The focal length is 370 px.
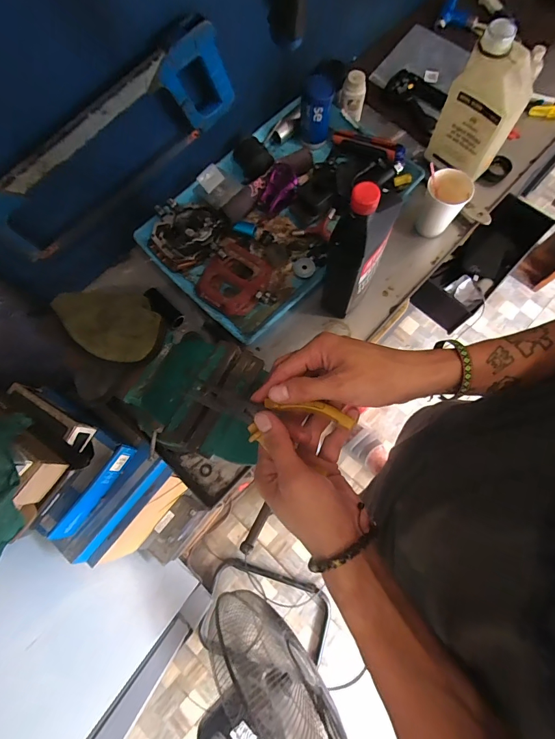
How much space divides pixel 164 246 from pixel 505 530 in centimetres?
59.6

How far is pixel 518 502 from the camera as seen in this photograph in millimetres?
251

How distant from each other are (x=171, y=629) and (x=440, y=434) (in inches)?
36.28

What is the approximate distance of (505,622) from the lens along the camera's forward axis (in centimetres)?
22.8

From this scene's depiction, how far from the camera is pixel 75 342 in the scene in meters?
0.475

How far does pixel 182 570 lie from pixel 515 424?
1258 millimetres

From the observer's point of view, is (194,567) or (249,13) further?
(194,567)

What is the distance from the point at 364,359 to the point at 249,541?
0.279 m

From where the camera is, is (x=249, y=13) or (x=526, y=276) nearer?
(x=249, y=13)

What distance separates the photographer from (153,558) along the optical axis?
3.684 feet

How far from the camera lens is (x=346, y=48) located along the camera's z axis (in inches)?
32.47

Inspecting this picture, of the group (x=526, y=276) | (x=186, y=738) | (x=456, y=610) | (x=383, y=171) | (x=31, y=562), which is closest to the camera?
(x=456, y=610)

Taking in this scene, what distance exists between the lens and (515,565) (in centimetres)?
23.0

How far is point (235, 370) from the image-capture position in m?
0.409

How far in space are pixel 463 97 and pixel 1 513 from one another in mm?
870

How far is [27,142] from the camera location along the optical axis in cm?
43.2

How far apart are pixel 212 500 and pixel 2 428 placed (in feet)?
0.979

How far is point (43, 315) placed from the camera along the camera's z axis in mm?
557

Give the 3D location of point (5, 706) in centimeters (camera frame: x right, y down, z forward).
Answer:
(-38.7, 48.1, 52.4)

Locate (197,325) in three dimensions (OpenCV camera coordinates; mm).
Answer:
(-140, -78, 641)

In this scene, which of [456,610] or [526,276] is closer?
[456,610]

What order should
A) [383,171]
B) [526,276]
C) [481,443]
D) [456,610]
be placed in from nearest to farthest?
1. [456,610]
2. [481,443]
3. [383,171]
4. [526,276]

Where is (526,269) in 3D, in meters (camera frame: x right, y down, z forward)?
(1.089, -0.439, 1.608)
